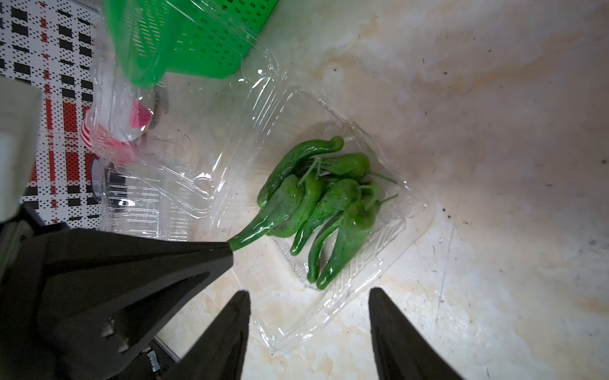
Question: How far is point (x=412, y=295) away from point (x=118, y=247)?
(a) 99 mm
(b) 50 mm
(c) 195 mm
Answer: c

Question: how far apart point (x=198, y=130) and point (x=135, y=36)
(a) 234 mm
(b) 78 mm
(c) 135 mm
Answer: c

Question: depth from camera for point (x=118, y=247)
(a) 109 mm
(b) 61 mm
(c) 195 mm
Answer: a

Question: If you measured straight from point (x=484, y=13) to point (x=435, y=237) with a ruler, what would you get?
(a) 142 mm
(b) 23 mm
(c) 77 mm
(d) 42 mm
Answer: a

Question: camera to point (x=435, y=237) longer than camera to point (x=198, y=130)?
(a) No
(b) Yes
Answer: a

Question: What's the distance from my viewpoint to point (x=135, y=36)?
(a) 130 mm
(b) 204 mm
Answer: b

Question: Distance of point (x=484, y=13) from camera < 240 mm?
(a) Yes
(b) No
Answer: a

Question: What's the depth of point (x=412, y=295) in this frame?
(a) 167 mm
(b) 265 mm
(c) 420 mm
Answer: a

